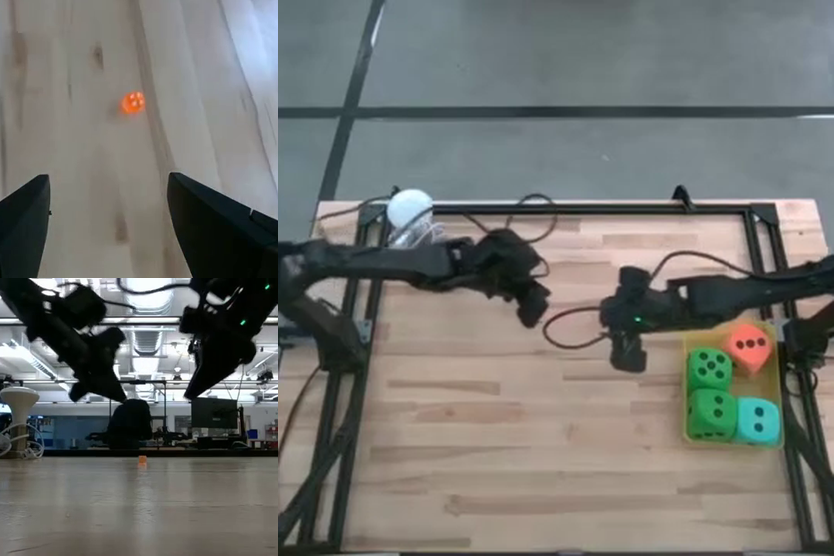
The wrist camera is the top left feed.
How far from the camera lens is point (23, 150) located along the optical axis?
0.206m

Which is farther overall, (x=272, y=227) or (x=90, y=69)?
(x=90, y=69)

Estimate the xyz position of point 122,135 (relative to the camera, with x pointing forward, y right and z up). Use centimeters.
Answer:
(24.0, -1.4, 0.3)

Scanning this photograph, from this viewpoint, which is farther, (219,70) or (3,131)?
(219,70)

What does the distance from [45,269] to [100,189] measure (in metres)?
0.068

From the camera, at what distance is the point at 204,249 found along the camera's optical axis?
0.290 ft

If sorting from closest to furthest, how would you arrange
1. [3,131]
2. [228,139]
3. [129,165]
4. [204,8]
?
[3,131] < [129,165] < [228,139] < [204,8]

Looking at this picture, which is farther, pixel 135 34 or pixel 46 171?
pixel 135 34

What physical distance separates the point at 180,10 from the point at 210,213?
0.857ft

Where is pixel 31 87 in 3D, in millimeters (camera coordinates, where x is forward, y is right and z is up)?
(221, -85, 41)

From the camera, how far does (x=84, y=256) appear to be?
0.203m

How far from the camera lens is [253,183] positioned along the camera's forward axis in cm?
27.4

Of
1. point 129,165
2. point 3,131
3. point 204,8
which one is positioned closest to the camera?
point 3,131

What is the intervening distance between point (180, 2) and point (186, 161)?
16.4cm

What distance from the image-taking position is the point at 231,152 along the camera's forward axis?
275 mm

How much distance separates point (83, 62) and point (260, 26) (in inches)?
7.97

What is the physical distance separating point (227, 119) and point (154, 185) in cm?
9.7

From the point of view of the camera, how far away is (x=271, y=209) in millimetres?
274

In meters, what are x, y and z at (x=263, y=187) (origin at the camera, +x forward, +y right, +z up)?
(0.277, 0.107, -0.043)

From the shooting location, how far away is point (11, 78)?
217 mm

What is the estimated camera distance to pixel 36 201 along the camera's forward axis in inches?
3.09

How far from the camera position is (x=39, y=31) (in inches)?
9.32

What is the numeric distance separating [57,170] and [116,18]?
0.152m
